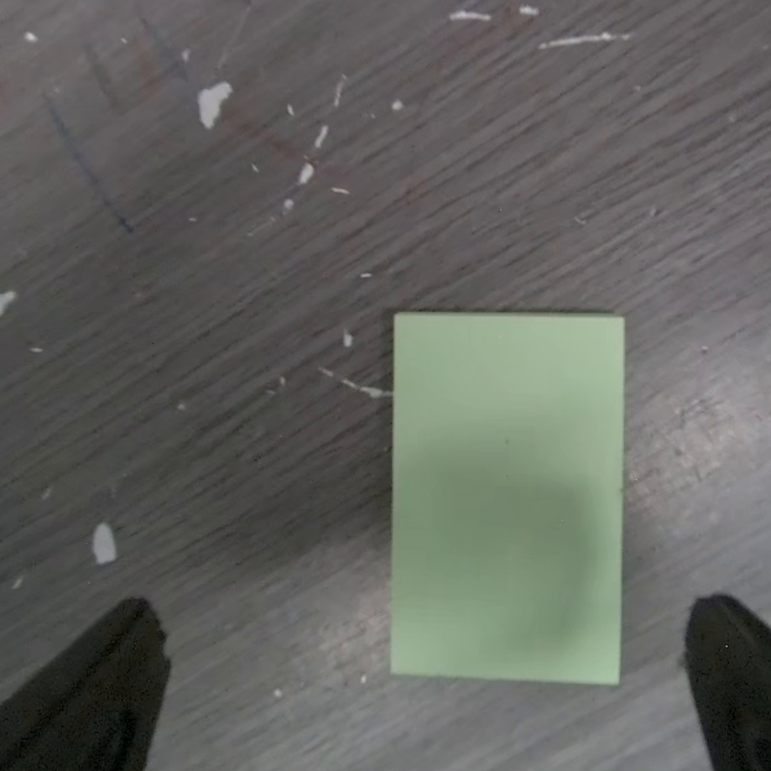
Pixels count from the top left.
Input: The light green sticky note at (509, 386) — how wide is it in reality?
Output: 2.0 inches
